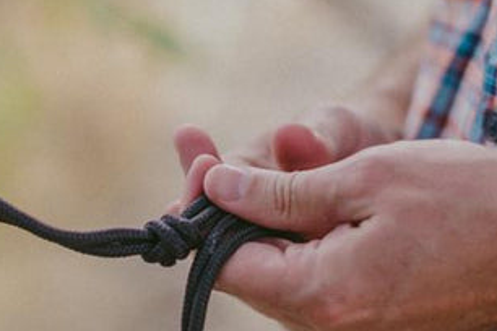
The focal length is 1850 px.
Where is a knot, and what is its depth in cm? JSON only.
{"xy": [171, 239], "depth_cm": 63.4}
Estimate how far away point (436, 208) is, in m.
0.603
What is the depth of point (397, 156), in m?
0.615
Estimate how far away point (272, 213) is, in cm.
63.6
